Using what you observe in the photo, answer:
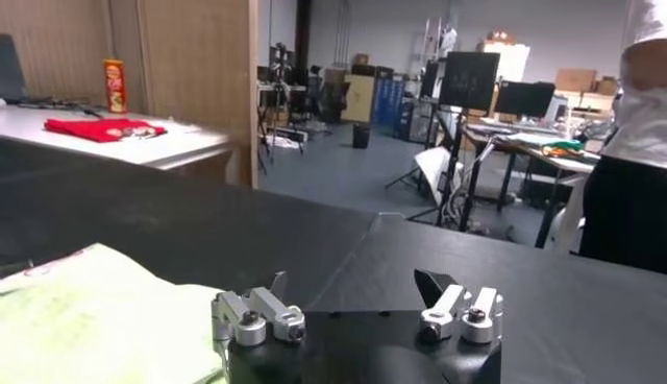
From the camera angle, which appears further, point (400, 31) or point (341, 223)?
point (400, 31)

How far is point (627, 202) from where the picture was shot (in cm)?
75.3

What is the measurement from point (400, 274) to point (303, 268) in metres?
0.127

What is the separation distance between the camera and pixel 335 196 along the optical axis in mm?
3170

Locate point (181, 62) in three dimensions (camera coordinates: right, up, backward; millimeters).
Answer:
(-677, 595, -1499)

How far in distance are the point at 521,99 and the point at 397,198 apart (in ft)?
5.734

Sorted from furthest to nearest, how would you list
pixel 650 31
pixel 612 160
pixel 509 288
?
pixel 612 160 → pixel 650 31 → pixel 509 288

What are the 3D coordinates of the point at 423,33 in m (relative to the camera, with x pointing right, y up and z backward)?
(1.851, 3.445, -7.197)

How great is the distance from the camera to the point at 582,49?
6289mm

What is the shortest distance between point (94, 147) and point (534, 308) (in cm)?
101.9

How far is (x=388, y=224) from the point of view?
594 mm

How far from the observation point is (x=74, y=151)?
828 millimetres

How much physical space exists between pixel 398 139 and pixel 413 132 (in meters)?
0.311

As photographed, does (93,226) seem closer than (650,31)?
Yes

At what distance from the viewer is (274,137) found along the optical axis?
15.512 ft

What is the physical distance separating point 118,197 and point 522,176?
4.193 meters

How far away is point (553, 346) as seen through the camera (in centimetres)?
34.8

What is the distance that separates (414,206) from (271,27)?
5.413 meters

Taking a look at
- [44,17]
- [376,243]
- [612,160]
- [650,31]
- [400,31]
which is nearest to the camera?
[376,243]

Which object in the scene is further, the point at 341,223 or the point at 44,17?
the point at 44,17

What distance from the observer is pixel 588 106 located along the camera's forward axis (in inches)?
233.51

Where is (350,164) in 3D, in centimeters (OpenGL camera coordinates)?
(18.8, 42.2, -436.5)

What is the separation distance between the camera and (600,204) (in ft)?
2.656
